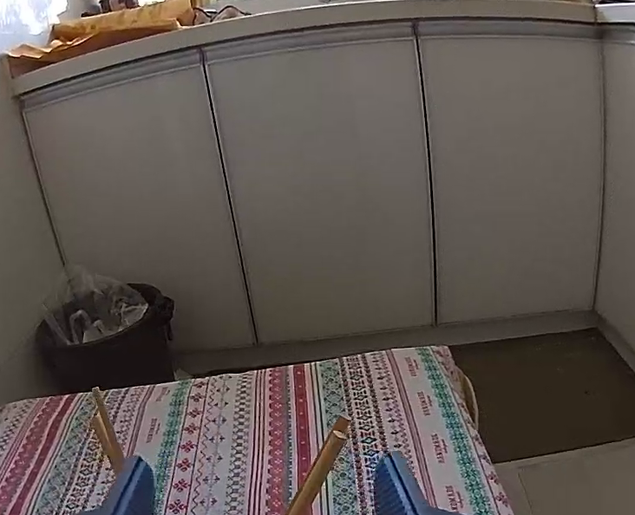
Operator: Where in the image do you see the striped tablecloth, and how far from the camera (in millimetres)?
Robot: 258,424, 574 mm
